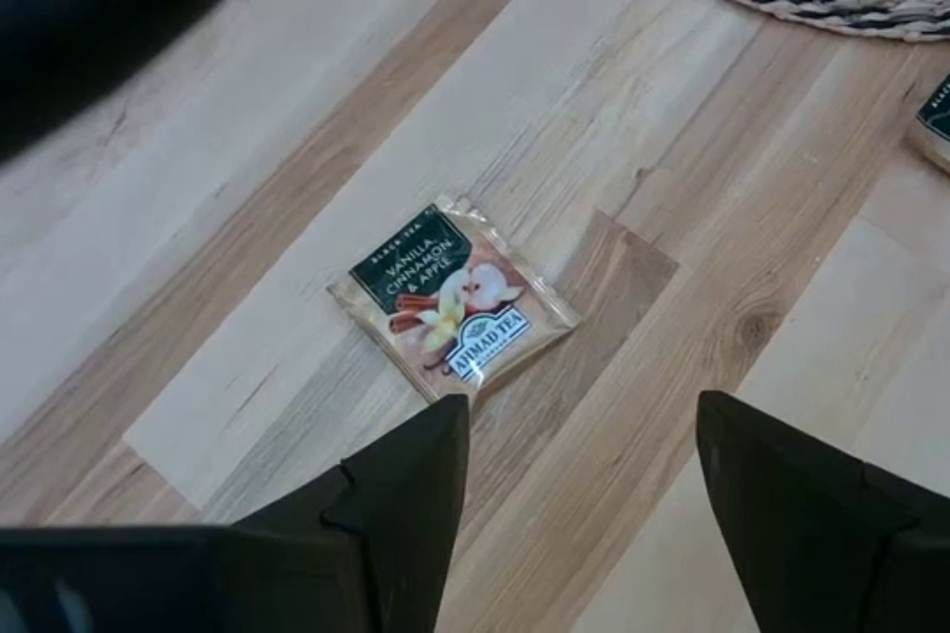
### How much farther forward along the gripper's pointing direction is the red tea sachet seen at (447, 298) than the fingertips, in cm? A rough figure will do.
11

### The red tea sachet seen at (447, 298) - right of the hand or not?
No.

